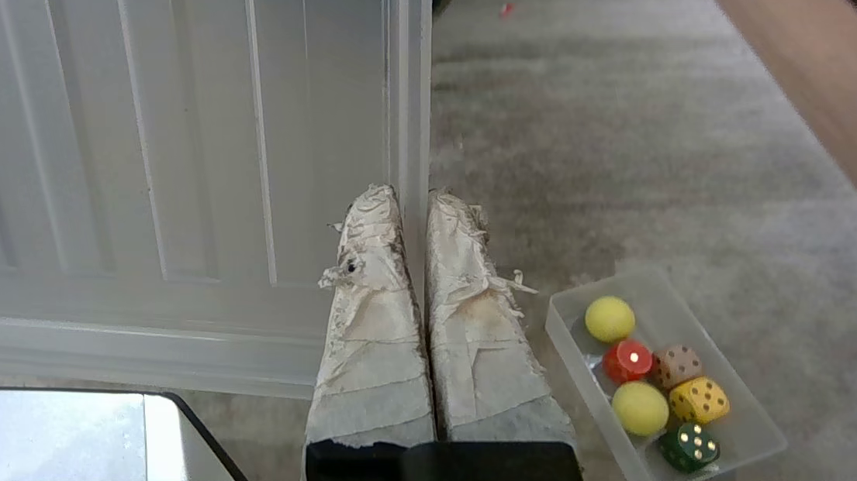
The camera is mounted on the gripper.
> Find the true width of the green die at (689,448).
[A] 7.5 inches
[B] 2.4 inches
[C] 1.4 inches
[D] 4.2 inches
B
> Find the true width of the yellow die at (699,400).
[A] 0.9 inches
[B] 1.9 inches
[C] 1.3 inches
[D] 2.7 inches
D
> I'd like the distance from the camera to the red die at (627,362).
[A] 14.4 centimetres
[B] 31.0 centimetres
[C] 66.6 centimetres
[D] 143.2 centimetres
C
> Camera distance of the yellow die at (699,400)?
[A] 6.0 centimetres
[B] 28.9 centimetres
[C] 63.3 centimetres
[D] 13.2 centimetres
C
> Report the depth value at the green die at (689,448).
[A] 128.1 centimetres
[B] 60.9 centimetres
B
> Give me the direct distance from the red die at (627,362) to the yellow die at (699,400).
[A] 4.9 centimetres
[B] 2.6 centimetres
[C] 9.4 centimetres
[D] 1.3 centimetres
C
